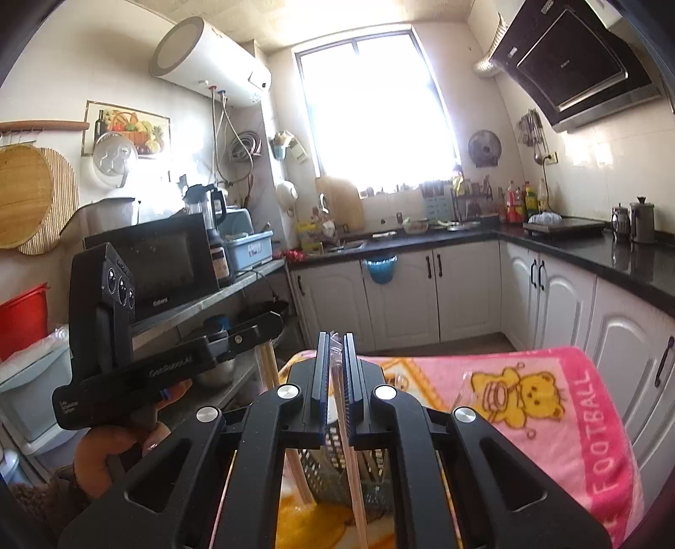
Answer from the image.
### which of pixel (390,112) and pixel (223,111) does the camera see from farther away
Pixel (390,112).

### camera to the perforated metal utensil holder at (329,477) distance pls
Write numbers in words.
Twenty-four centimetres.

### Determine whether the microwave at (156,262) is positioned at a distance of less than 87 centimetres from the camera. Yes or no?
Yes.

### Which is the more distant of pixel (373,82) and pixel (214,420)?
Pixel (373,82).

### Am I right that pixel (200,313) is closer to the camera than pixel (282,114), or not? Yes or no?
Yes.

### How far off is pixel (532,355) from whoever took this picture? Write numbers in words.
Forty-seven centimetres.

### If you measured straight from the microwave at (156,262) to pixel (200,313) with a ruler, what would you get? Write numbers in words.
Seventy-three centimetres.

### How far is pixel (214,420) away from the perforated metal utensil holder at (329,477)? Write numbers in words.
Twenty-seven centimetres.

